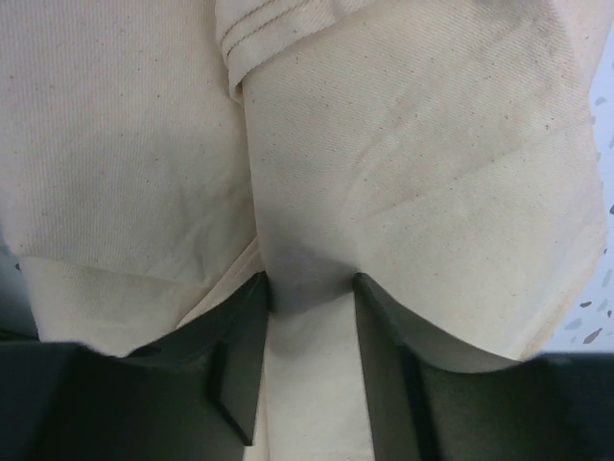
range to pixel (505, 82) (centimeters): 11.4
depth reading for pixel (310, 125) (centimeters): 10.8
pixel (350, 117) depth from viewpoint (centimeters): 10.9
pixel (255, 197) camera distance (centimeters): 12.0
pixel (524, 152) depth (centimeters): 12.8
